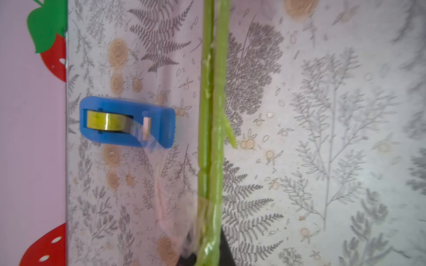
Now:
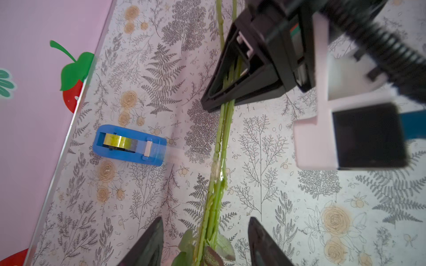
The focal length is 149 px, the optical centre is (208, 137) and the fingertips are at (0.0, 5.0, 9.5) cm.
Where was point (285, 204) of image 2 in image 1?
[373, 210]
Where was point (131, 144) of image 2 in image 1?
[123, 124]
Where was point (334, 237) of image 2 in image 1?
out of view
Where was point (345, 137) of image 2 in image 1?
out of view
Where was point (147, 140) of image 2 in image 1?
[143, 116]
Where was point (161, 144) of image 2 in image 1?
[166, 118]
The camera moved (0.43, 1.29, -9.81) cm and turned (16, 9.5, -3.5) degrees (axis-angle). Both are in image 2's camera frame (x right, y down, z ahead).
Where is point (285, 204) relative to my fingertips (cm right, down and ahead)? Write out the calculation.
In image 1: (373, 210)
Lens distortion: small
Corrected for the turn = (373, 210) rotated by (-16, -9.5, 3.5) degrees = (345, 263)
Shift in x = 345 − 285 = 60 px
Pixels from centre = 345 − 208 = 137 px
Depth = (focal length × move right − pixels from centre × move ahead) ÷ shift = (149 × 0.43 − 137 × (-9.81)) ÷ 60 = (64.07 − (-1343.97)) ÷ 60 = 1408.04 ÷ 60 = 23.5 cm
Right of the camera ≈ 12.3 cm
Down from the camera ≈ 9.8 cm
From the fingertips = (right, down, depth) − fingertips = (12.3, 9.8, 23.5) − (0.0, 5.0, 9.5) = (12.3, 4.8, 14.0) cm
Between the fingers? no
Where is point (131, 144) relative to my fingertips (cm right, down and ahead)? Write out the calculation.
In image 1: (123, 124)
Lens distortion: small
Corrected for the turn = (123, 124) rotated by (-16, -9.5, 3.5) degrees = (85, 160)
Shift in x = 85 − 131 = -46 px
Pixels from centre = 85 − 208 = -123 px
Depth = (focal length × move right − pixels from centre × move ahead) ÷ shift = (149 × 0.43 − (-123) × (-9.81)) ÷ (-46) = (64.07 − 1206.63) ÷ (-46) = -1142.56 ÷ (-46) = 24.8 cm
Right of the camera = (x − centre x) × depth ÷ focal length = (131 − 208) × 24.8 ÷ 149 = -12.8 cm
Down from the camera = (y − centre y) × depth ÷ focal length = (144 − 137) × 24.8 ÷ 149 = 1.2 cm
From the fingertips = (right, down, depth) − fingertips = (-12.8, 1.2, 24.8) − (0.0, 5.0, 9.5) = (-12.8, -3.8, 15.3) cm
Between the fingers? no
